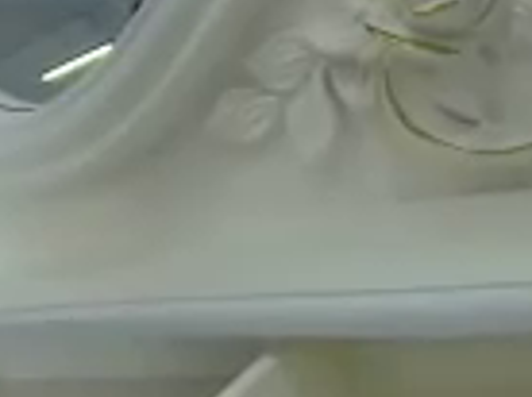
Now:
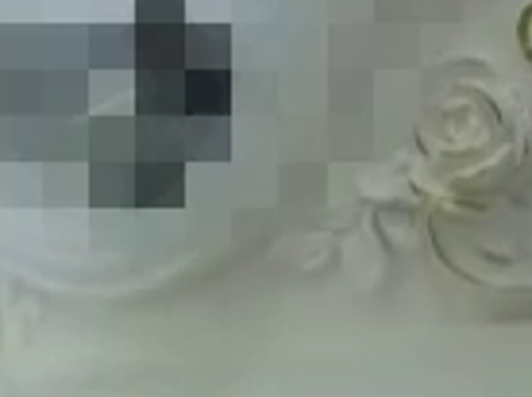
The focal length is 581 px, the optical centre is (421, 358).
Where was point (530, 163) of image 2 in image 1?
[501, 7]
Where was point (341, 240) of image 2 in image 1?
[287, 104]
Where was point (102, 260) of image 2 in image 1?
[29, 140]
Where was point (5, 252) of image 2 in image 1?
out of view
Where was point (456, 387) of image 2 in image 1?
[410, 239]
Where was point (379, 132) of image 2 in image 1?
out of view
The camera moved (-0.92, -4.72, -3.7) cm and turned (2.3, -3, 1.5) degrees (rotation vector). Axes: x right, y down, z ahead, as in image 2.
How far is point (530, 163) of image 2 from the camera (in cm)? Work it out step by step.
Match in image 1: (501, 7)
Lens distortion: too large to triangulate
Depth by eye ≈ 25.4 cm
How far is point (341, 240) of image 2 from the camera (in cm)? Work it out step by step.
Match in image 1: (287, 104)
Lens distortion: too large to triangulate
Depth by eye ≈ 31.3 cm
